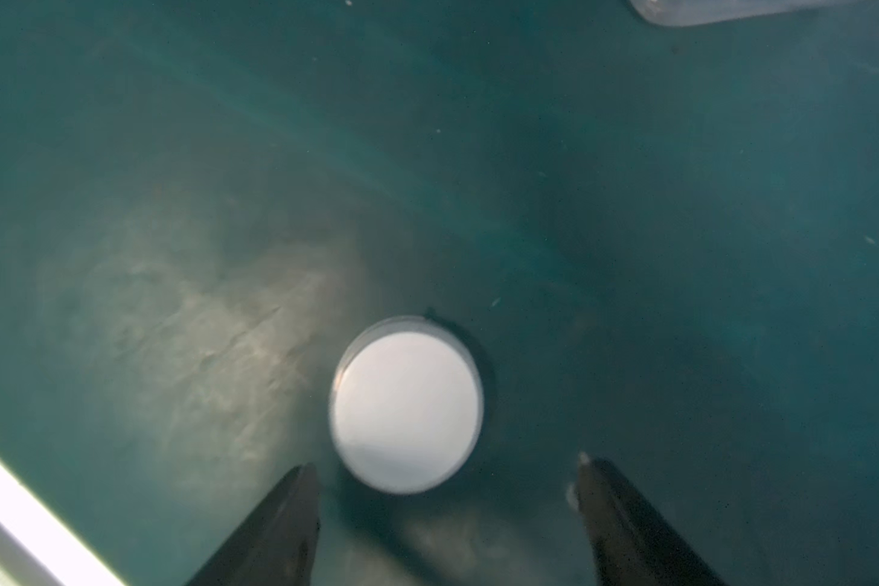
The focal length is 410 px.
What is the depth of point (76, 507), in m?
0.11
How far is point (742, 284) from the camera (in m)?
0.13
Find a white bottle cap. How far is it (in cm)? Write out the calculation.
Pixel: (406, 403)
Edge pixels: (328, 405), (483, 405)
Span in pixels = 483 - 328 = 155 px
Physical span ≈ 4.1 cm
Distance = focal length × physical span / span in pixels = 410 × 4.1 / 155 = 10.8 cm
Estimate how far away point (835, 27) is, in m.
0.14
